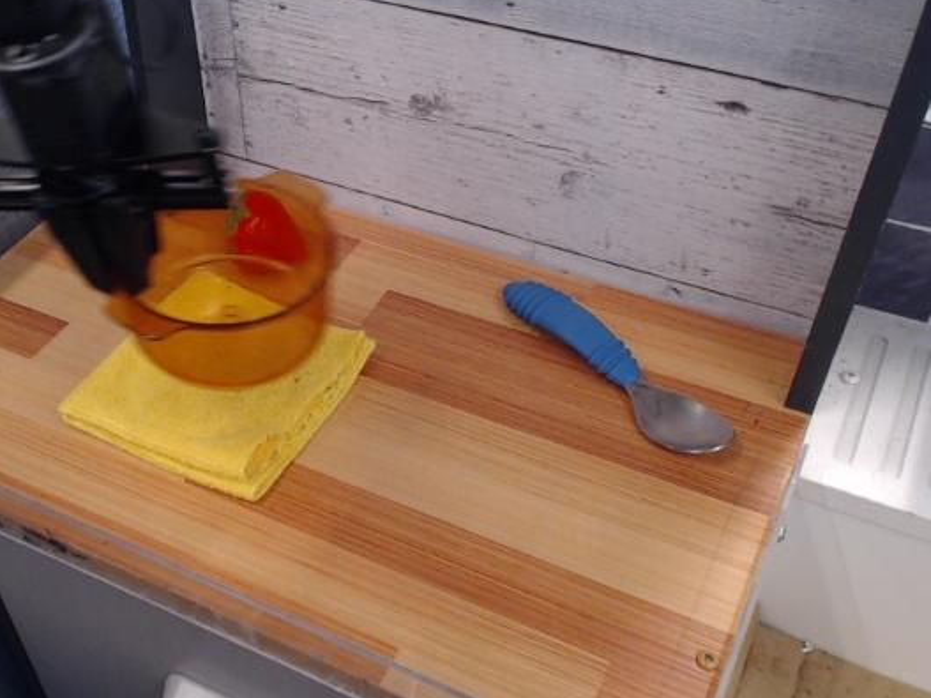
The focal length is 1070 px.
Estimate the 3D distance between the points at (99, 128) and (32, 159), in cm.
3.1
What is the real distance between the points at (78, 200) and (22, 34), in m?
0.075
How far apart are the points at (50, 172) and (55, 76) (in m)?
0.058
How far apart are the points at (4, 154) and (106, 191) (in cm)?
3.7
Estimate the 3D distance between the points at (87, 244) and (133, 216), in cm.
2.9
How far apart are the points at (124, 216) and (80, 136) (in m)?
0.035
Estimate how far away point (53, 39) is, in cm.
33.4
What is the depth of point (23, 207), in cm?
40.2
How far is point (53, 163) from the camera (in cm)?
37.5
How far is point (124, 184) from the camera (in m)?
0.386
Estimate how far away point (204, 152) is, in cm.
37.2
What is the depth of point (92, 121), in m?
0.359
